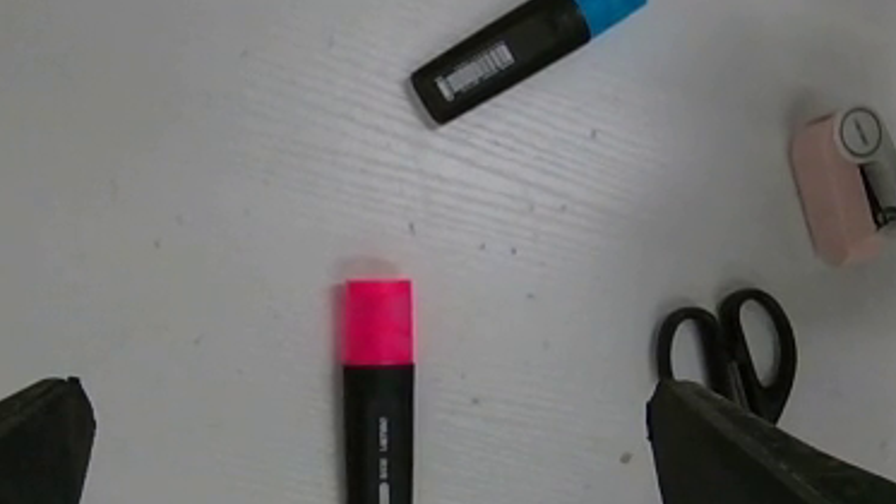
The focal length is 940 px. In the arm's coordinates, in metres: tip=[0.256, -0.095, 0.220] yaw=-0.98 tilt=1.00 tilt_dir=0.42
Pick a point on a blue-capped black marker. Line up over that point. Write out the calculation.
Blue-capped black marker: pixel (532, 39)
Where the gripper would land: (249, 388)
Error right in the picture ~ 0.107 m
Error up in the picture ~ 0.136 m
Picture right, in the arm's axes = (cos(yaw), sin(yaw)) = (cos(-0.98), sin(-0.98)) = (0.557, -0.830)
Picture up, in the arm's axes = (-sin(yaw), cos(yaw)) = (0.830, 0.557)
Move = error right * picture right + error up * picture up = 0.107 * (0.557, -0.830) + 0.136 * (0.830, 0.557) = (0.172, -0.013) m
Goal = tip + move = (0.256, -0.095) + (0.172, -0.013) = (0.428, -0.108) m
Distance to move = sqrt(0.172**2 + (-0.013)**2) = 0.172 m
Lined up to begin with (within 0.02 m)? 0.172 >= 0.02, so no
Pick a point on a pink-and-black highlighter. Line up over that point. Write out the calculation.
Pink-and-black highlighter: pixel (378, 454)
Where the gripper would land: (249, 388)
Error right in the picture ~ 0.046 m
Error up in the picture ~ -0.025 m
Picture right, in the arm's axes = (cos(yaw), sin(yaw)) = (cos(-0.98), sin(-0.98)) = (0.557, -0.830)
Picture up, in the arm's axes = (-sin(yaw), cos(yaw)) = (0.830, 0.557)
Move = error right * picture right + error up * picture up = 0.046 * (0.557, -0.830) + (-0.025) * (0.830, 0.557) = (0.005, -0.052) m
Goal = tip + move = (0.256, -0.095) + (0.005, -0.052) = (0.261, -0.147) m
Distance to move = sqrt(0.005**2 + (-0.052)**2) = 0.052 m
Lined up to begin with (within 0.02 m)? 0.052 >= 0.02, so no
